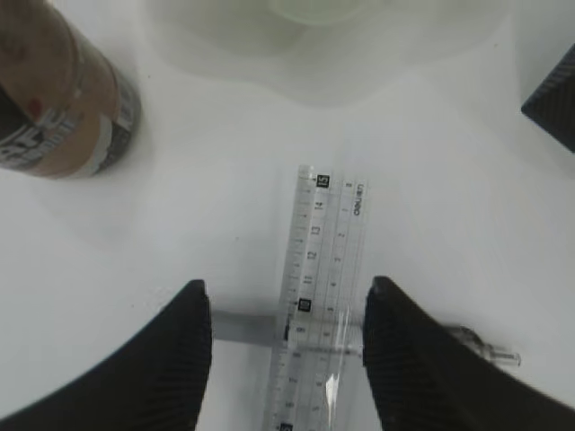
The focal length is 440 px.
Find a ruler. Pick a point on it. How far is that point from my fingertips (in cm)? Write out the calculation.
Where the fingertips would meet: pixel (285, 290), depth ≈ 12.1 cm
Ruler: pixel (318, 334), depth ≈ 18.0 cm
Forward = object depth - fingertip depth = 18.0 - 12.1 = 5.9 cm
Right of the fingertips ≈ 1.3 cm
Down from the fingertips ≈ 3.0 cm
Distance = √(forward² + right² + down²) = √(5.9² + 1.3² + 3.0²) = 6.7 cm
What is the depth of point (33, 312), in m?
0.192
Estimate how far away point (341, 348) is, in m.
0.184
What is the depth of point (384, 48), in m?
0.196
